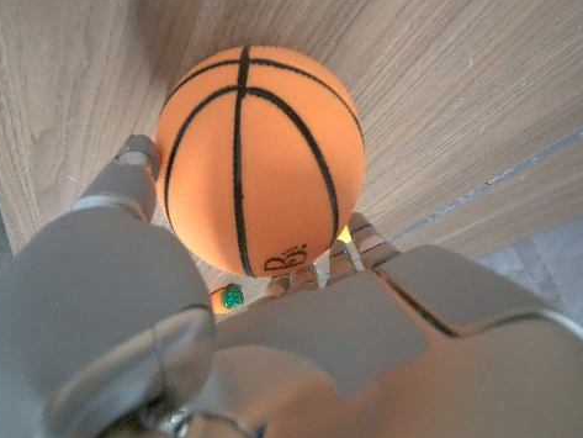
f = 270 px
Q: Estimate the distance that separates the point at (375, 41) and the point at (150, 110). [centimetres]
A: 14.9 cm
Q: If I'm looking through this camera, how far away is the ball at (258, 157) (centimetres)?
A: 9.9 cm
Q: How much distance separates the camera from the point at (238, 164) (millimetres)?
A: 98 mm
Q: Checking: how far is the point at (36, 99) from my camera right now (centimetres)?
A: 15.1 cm
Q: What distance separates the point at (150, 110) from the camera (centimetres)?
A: 17.7 cm
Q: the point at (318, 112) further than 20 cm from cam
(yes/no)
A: no
